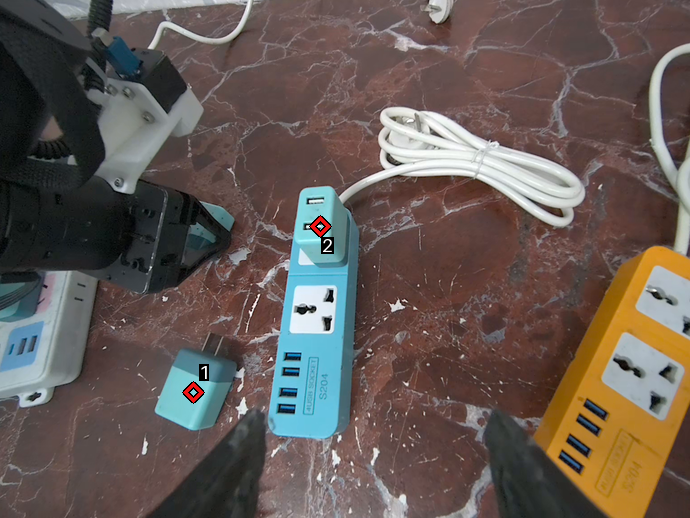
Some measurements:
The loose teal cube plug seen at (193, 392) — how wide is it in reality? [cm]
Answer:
roughly 4.6 centimetres
